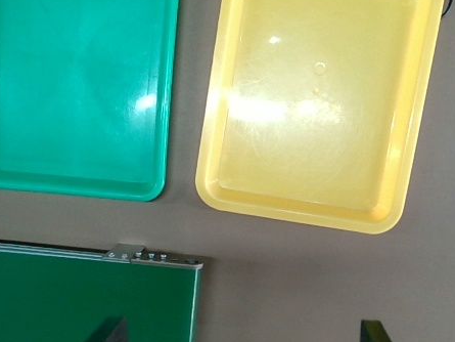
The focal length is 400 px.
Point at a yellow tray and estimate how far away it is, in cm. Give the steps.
Location: (324, 49)
Opposite edges: (213, 67), (422, 102)
Span in pixels = √((422 - 213)² + (102 - 67)²) = 212 px
Actual span ≈ 26.0 cm
Depth = focal length · actual span / span in pixels = 400 · 26.0 / 212 = 49.1 cm
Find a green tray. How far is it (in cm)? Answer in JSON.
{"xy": [70, 17], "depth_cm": 49.2}
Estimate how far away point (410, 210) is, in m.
0.53
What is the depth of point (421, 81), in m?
0.48
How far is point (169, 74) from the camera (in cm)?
48.3
